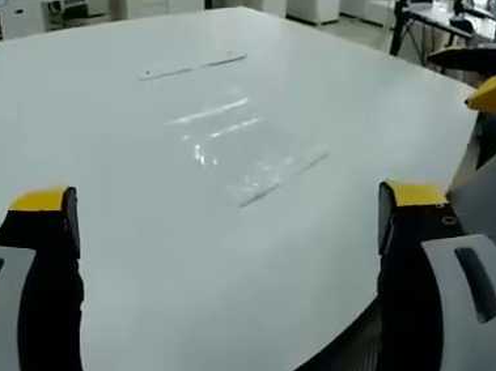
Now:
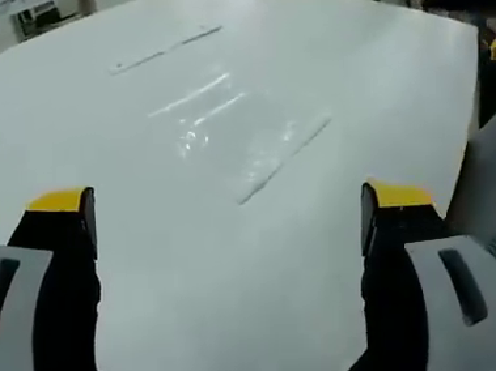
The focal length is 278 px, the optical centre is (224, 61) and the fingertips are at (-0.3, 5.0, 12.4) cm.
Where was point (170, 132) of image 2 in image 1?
[183, 142]
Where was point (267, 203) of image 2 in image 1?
[263, 216]
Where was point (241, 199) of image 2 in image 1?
[240, 204]
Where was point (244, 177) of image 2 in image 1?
[245, 187]
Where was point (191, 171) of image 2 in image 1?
[197, 179]
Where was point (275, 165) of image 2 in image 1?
[275, 182]
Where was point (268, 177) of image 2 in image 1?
[268, 190]
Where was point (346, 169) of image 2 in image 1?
[336, 199]
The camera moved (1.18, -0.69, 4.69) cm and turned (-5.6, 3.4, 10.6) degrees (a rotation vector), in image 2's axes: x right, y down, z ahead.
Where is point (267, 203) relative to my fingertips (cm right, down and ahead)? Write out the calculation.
Match in image 1: (263, 216)
Lens distortion: too large to triangulate
Estimated depth ≈ 24.8 cm
Right of the camera ≈ 4.3 cm
Down from the camera ≈ 14.1 cm
From the fingertips = (right, down, depth) - fingertips = (4.3, 14.1, 24.8) - (-0.3, 5.0, 12.4) = (4.6, 9.1, 12.4) cm
Would closing now pinch that exact spot? no
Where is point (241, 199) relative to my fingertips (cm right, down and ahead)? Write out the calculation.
Match in image 1: (240, 204)
Lens distortion: too large to triangulate
Estimated depth ≈ 25.6 cm
Right of the camera ≈ 1.8 cm
Down from the camera ≈ 14.0 cm
From the fingertips = (right, down, depth) - fingertips = (1.8, 14.0, 25.6) - (-0.3, 5.0, 12.4) = (2.1, 9.0, 13.2) cm
Would closing now pinch that exact spot? no
